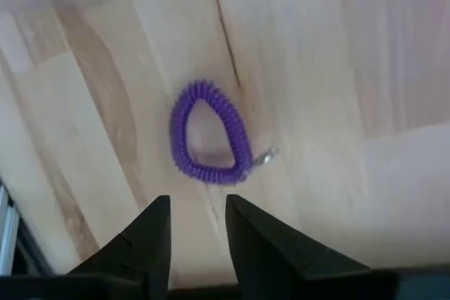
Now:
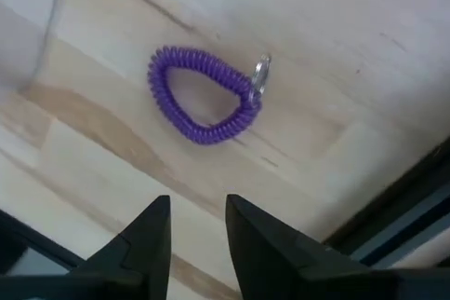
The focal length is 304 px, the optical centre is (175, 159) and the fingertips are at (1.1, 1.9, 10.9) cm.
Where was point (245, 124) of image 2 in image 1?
[223, 182]
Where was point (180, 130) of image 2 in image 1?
[172, 148]
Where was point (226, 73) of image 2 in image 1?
[239, 136]
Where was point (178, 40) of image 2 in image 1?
[225, 85]
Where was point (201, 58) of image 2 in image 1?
[230, 111]
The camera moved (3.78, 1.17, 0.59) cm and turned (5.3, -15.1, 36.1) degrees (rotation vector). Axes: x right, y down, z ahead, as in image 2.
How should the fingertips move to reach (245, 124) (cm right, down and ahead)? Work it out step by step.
In image 1: (223, 182)
Lens distortion: small
Without the rotation = (223, 182) rotated by (-5.3, 15.1, -36.1) degrees = (320, 150)
Shift in x = 320 − 245 = 75 px
Pixels from centre = 320 − 175 = 145 px
Depth = (focal length × move right − pixels from centre × move ahead) ÷ shift = (304 × 3.78 − 145 × 0.59) ÷ 75 = (1149.12 − 85.55) ÷ 75 = 1063.57 ÷ 75 = 14.2 cm
Right of the camera = (x − centre x) × depth ÷ focal length = (245 − 175) × 14.2 ÷ 304 = 3.3 cm
Down from the camera = (y − centre y) × depth ÷ focal length = (124 − 159) × 14.2 ÷ 304 = -1.6 cm
Offset = (right, down, depth) − fingertips = (3.3, -1.6, 14.2) − (1.1, 1.9, 10.9) = (2.2, -3.5, 3.3) cm
Is that point where the fingertips would close? no
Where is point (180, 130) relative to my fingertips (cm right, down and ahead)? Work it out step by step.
In image 1: (172, 148)
Lens distortion: small
Without the rotation = (172, 148) rotated by (-5.3, 15.1, -36.1) degrees = (251, 153)
Shift in x = 251 − 180 = 71 px
Pixels from centre = 251 − 175 = 76 px
Depth = (focal length × move right − pixels from centre × move ahead) ÷ shift = (304 × 3.78 − 76 × 0.59) ÷ 71 = (1149.12 − 44.84) ÷ 71 = 1104.28 ÷ 71 = 15.6 cm
Right of the camera = (x − centre x) × depth ÷ focal length = (180 − 175) × 15.6 ÷ 304 = 0.3 cm
Down from the camera = (y − centre y) × depth ÷ focal length = (130 − 159) × 15.6 ÷ 304 = -1.5 cm
Offset = (right, down, depth) − fingertips = (0.3, -1.5, 15.6) − (1.1, 1.9, 10.9) = (-0.8, -3.4, 4.7) cm
Is that point where the fingertips would close? no
